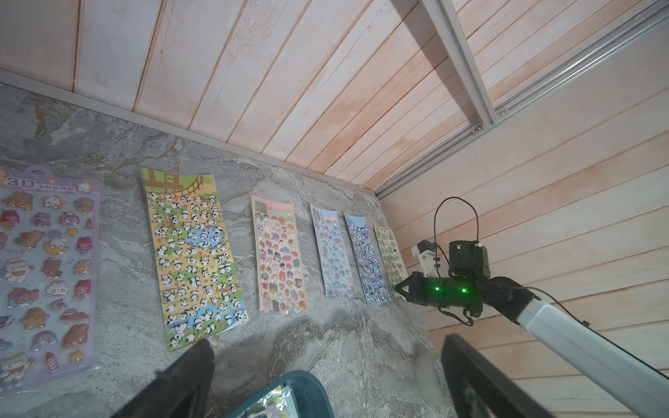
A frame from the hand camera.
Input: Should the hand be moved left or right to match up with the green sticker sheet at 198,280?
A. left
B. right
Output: A
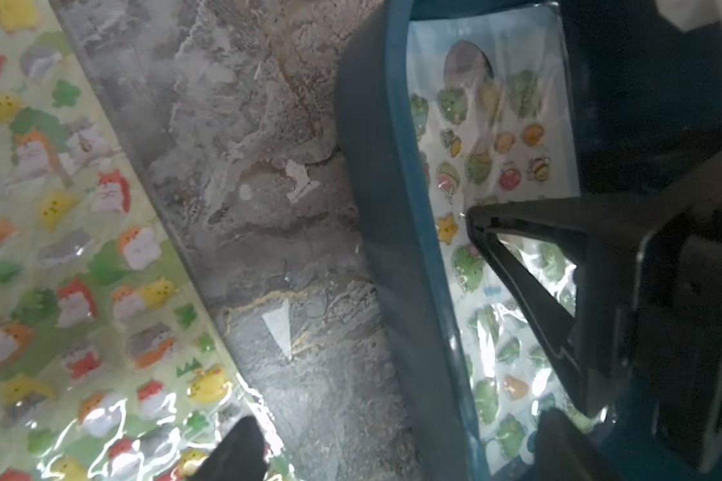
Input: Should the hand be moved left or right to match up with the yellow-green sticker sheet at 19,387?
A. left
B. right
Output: A
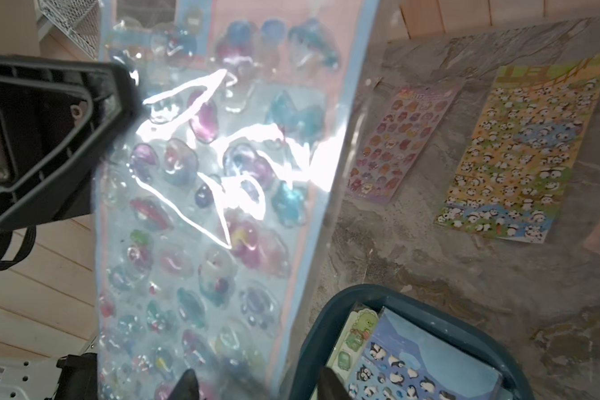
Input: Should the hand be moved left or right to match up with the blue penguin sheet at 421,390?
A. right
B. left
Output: A
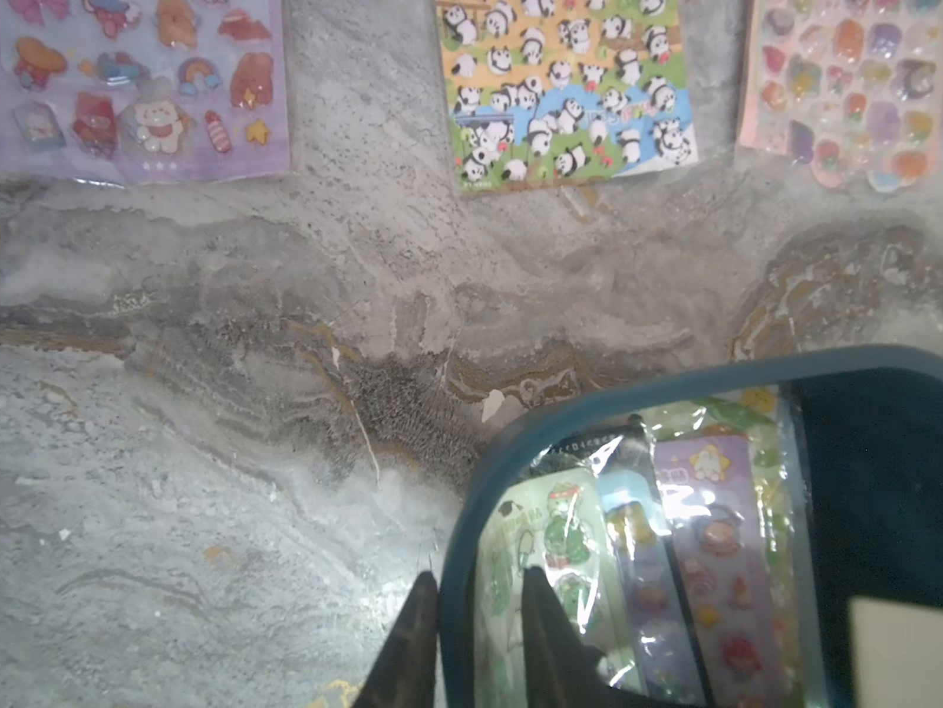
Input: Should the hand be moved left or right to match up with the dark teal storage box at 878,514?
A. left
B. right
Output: B
